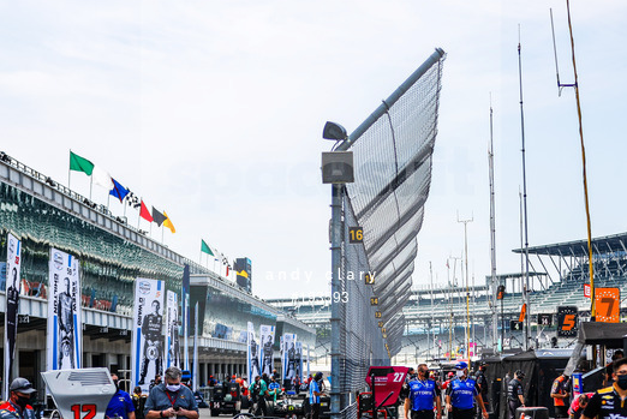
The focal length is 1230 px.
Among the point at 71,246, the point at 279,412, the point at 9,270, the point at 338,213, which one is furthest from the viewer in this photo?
the point at 71,246

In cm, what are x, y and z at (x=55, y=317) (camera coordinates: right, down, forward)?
(-650, 272, 3115)

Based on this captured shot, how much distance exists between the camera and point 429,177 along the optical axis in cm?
2271

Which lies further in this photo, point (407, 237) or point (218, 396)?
point (218, 396)

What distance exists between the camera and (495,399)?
37.5m

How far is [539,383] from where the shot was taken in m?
32.0

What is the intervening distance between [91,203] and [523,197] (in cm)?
2505

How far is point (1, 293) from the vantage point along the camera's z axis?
48.7 m

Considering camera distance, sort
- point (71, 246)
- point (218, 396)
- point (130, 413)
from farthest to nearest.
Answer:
point (71, 246) → point (218, 396) → point (130, 413)

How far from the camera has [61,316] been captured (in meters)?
31.6

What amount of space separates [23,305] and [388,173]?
36.3 meters

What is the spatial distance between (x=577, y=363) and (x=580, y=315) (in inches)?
2010

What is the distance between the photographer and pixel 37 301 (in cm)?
5325

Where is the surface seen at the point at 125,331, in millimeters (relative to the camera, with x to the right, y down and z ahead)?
(-11291, 7354, 74211)

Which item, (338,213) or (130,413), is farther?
(130,413)

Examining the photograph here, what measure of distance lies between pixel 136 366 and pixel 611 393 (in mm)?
26519

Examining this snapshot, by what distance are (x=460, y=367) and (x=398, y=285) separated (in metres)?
16.8

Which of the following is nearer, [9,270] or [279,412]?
[9,270]

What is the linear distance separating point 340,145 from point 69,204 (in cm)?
4884

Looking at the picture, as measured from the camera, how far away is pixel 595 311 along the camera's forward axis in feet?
90.2

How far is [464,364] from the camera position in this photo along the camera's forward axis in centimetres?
2215

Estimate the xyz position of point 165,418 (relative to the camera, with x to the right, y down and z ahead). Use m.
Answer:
(-1.71, 2.40, 14.24)

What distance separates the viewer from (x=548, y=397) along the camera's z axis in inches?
1260
